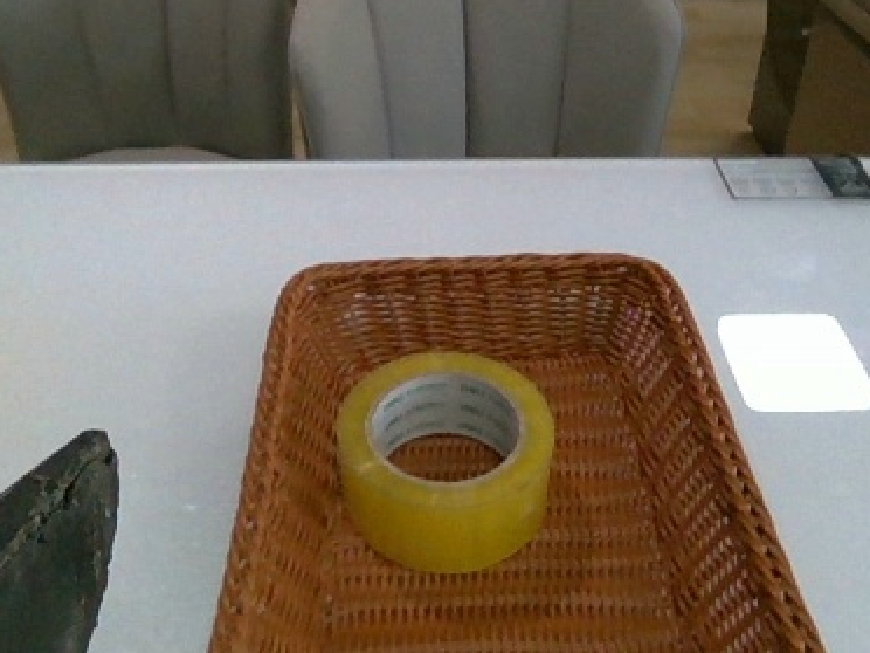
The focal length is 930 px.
Question: What is the forward (approach-axis) distance from the jaw tips to the tape?
Answer: 24.2 cm

Question: Measure how far the tape sits above or below the gripper's centerline in the wrist view.
Answer: down 26.6 cm

Question: Which way, and how far, should the hand shift sideways to be centered on the tape?
Answer: left 0.5 cm

